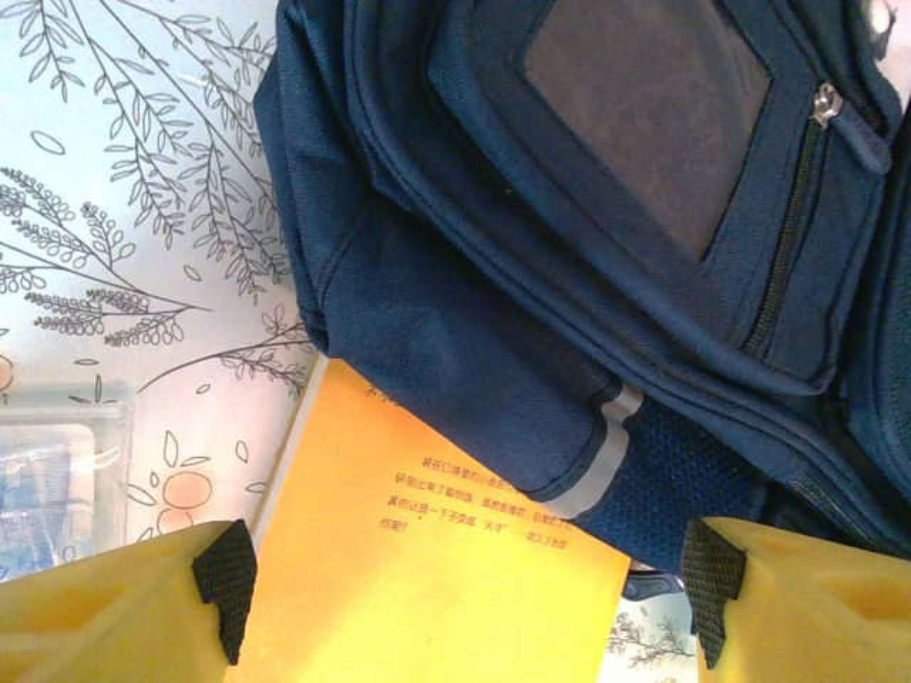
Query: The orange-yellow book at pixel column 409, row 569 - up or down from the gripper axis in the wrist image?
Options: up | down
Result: down
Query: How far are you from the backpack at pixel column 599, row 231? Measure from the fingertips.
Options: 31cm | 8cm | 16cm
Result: 8cm
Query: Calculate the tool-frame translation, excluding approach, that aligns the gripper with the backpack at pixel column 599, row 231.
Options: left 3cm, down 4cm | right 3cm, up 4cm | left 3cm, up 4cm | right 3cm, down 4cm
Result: right 3cm, up 4cm
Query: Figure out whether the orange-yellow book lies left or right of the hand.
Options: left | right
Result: left
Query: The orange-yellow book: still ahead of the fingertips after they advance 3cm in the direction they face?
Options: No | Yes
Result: Yes
